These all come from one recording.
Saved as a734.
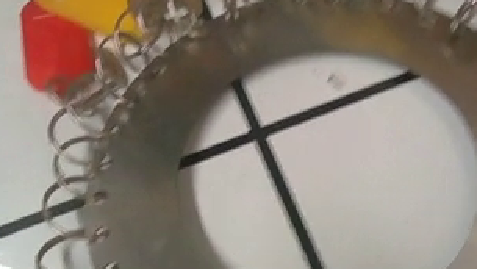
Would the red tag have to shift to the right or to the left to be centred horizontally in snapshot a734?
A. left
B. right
B
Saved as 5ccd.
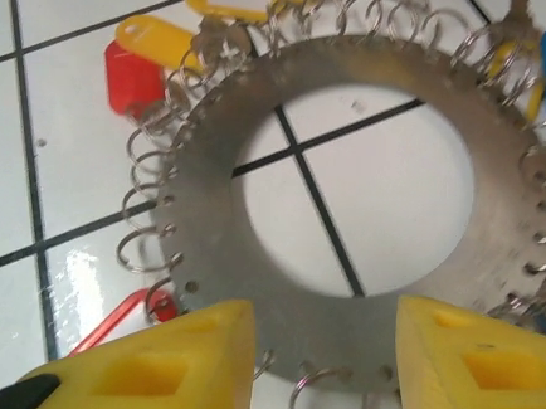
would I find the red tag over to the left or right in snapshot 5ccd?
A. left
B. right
A
